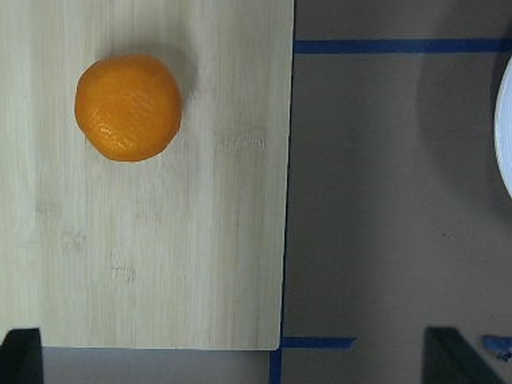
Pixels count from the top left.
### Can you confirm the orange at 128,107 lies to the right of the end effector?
No.

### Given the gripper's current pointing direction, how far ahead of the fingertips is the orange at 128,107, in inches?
About 9in.

